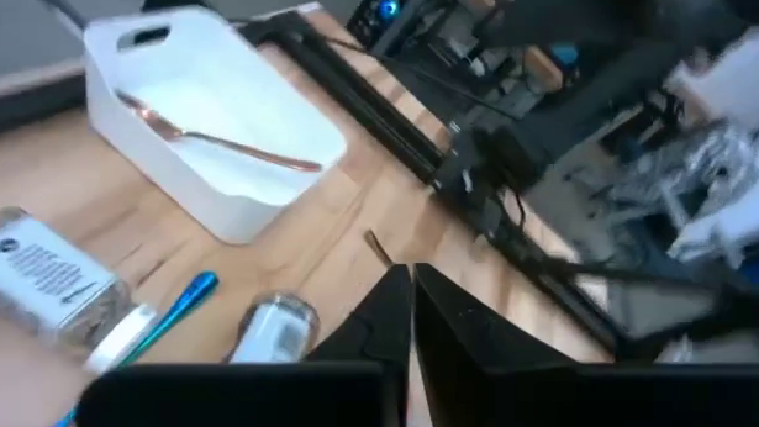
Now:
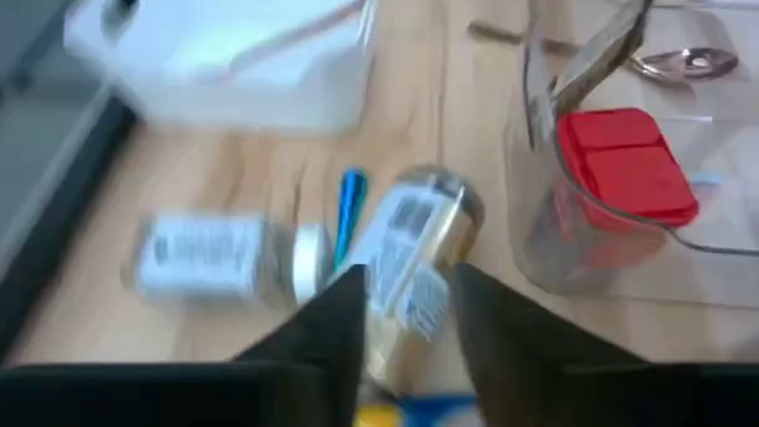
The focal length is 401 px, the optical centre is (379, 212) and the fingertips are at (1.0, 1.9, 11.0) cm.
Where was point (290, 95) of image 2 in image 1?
[210, 194]
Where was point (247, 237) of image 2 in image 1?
[94, 279]
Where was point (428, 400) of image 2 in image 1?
out of view
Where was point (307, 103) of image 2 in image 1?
[219, 207]
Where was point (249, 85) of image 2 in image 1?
[185, 163]
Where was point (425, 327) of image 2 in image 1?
out of view
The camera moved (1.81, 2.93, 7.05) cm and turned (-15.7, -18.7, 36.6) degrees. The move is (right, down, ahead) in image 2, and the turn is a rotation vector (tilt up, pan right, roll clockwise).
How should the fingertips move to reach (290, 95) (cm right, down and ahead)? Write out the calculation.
In image 1: (210, 194)
Lens distortion: small
With the camera's turn undone = (210, 194) rotated by (15.7, 18.7, -36.6) degrees = (329, 153)
Parallax in y = 153 − 95 = 58 px
Pixels from centre = 153 − 212 = -59 px
Depth = (focal length × move down − pixels from centre × move ahead) / parallax = (401 × 2.93 − (-59) × 7.05) / 58 = (1174.93 − (-415.95)) / 58 = 1590.88 / 58 = 27.4 cm
Right of the camera = (x − centre x) × depth / focal length = (290 − 379) × 27.4 / 401 = -6.1 cm
Down from the camera = (y − centre y) × depth / focal length = (95 − 212) × 27.4 / 401 = -8.0 cm
Offset = (right, down, depth) − fingertips = (-6.1, -8.0, 27.4) − (1.0, 1.9, 11.0) = (-7.1, -9.9, 16.4) cm
Between the fingers? no
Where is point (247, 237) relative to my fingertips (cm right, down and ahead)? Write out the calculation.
In image 1: (94, 279)
Lens distortion: small
With the camera's turn undone = (94, 279) rotated by (15.7, 18.7, -36.6) degrees = (306, 266)
Parallax in x = 306 − 247 = 59 px
Pixels from centre = 306 − 379 = -73 px
Depth = (focal length × move right − pixels from centre × move ahead) / parallax = (401 × 1.81 − (-73) × 7.05) / 59 = (725.81 − (-514.65)) / 59 = 1240.46 / 59 = 21.0 cm
Right of the camera = (x − centre x) × depth / focal length = (247 − 379) × 21.0 / 401 = -6.9 cm
Down from the camera = (y − centre y) × depth / focal length = (237 − 212) × 21.0 / 401 = 1.3 cm
Offset = (right, down, depth) − fingertips = (-6.9, 1.3, 21.0) − (1.0, 1.9, 11.0) = (-7.9, -0.6, 10.0) cm
Between the fingers? no
